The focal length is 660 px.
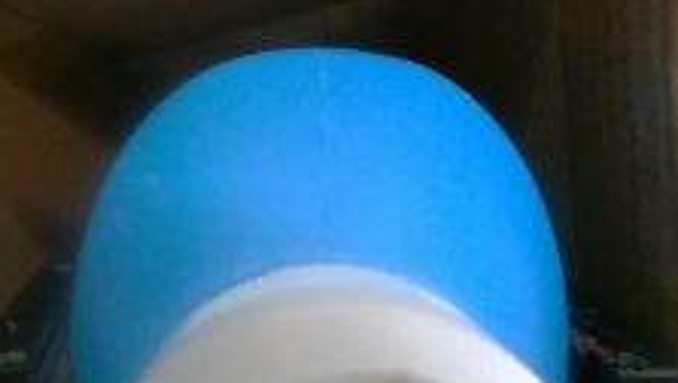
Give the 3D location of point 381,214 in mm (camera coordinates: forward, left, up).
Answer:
(72, -4, -3)

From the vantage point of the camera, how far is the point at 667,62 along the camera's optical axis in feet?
0.248

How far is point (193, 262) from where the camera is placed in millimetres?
69

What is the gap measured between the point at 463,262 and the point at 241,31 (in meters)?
0.171

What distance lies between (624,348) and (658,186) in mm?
19

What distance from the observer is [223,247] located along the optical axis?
69 millimetres

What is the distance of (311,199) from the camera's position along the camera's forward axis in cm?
7.1

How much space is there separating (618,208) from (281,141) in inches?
1.65

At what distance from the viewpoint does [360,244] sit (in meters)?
0.070

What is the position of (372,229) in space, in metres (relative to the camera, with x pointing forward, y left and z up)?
(0.071, -0.003, -0.004)

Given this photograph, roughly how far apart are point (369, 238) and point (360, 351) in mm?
17

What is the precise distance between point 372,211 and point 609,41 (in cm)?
3.8

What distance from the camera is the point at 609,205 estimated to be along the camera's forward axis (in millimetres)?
80

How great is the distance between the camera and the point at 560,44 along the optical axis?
0.103 m

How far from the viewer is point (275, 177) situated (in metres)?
0.072

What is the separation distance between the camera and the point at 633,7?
8.1 cm

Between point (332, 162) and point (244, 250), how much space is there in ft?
0.046

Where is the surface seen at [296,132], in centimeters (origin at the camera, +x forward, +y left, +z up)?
(7.5, 0.5, 0.7)
